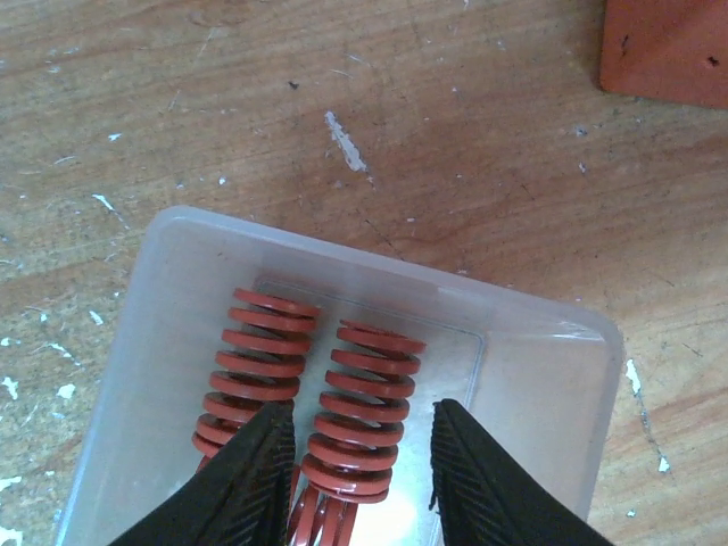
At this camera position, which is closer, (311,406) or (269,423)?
(269,423)

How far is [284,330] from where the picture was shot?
136 millimetres

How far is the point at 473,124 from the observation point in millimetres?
172

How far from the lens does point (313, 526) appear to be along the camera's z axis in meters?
0.135

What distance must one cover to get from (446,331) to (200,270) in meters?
0.091

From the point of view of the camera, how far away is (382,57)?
0.570ft

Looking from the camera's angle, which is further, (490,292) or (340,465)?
(340,465)

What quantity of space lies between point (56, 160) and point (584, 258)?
0.209 meters

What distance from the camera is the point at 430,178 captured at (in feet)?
0.559

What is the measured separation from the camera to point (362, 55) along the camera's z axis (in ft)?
0.570

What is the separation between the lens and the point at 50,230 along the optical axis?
0.170 metres

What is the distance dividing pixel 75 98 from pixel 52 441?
13.3cm

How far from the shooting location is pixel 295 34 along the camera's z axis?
175 mm

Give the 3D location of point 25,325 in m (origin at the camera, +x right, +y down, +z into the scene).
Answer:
(-0.128, 0.021, 0.167)

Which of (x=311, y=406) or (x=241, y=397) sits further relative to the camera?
(x=311, y=406)

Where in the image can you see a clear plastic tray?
[546, 375]

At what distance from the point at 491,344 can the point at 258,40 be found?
14.9 centimetres

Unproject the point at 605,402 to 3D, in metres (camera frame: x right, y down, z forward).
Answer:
(0.053, 0.028, 0.094)
